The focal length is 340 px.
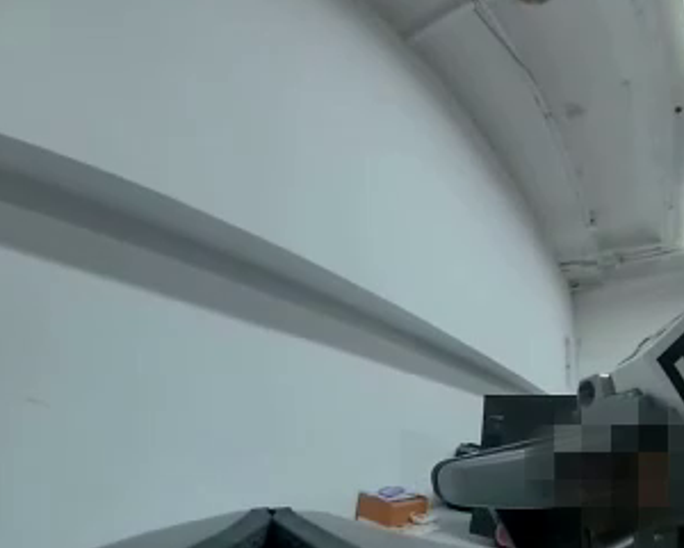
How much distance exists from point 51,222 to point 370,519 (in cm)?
124.6

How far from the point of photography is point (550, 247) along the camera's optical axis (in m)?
3.674

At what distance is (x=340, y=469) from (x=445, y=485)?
974 millimetres

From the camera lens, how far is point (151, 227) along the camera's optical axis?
71.7cm

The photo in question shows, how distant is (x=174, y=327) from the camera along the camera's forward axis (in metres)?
0.709

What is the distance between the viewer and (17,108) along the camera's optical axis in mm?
429

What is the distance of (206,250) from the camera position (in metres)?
0.812

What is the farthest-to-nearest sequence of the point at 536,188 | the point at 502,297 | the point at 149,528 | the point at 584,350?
1. the point at 584,350
2. the point at 536,188
3. the point at 502,297
4. the point at 149,528

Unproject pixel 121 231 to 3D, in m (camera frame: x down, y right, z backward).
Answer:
(-0.110, -0.475, -0.666)

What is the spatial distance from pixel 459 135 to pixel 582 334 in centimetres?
351.7

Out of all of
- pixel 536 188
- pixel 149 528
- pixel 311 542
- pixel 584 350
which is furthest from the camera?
pixel 584 350

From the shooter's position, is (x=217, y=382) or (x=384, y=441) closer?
(x=217, y=382)

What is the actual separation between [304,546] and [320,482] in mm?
1020

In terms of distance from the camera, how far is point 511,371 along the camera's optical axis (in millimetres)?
1945

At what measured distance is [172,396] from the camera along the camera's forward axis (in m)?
0.665

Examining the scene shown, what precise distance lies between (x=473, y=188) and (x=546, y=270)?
178.0cm

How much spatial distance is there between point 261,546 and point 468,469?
12.6 cm

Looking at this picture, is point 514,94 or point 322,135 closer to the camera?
point 322,135

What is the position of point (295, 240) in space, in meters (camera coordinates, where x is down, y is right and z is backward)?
(-0.082, -0.112, -0.843)

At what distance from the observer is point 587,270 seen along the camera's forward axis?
4025mm

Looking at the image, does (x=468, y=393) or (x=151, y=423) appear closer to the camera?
(x=151, y=423)

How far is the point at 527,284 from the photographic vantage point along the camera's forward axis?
2550mm

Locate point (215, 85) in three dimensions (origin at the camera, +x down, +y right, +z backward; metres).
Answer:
(-0.472, -0.288, -0.777)
